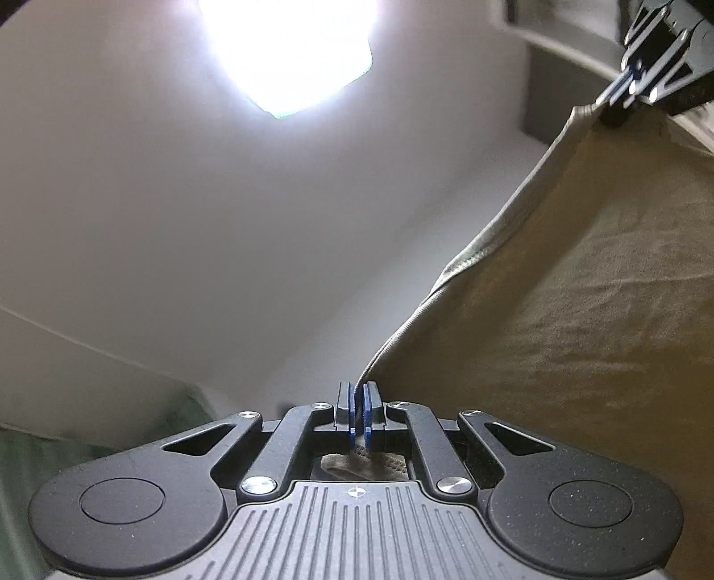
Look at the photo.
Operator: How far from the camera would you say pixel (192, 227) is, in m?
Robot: Roughly 1.040 metres
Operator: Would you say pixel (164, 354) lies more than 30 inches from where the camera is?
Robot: Yes
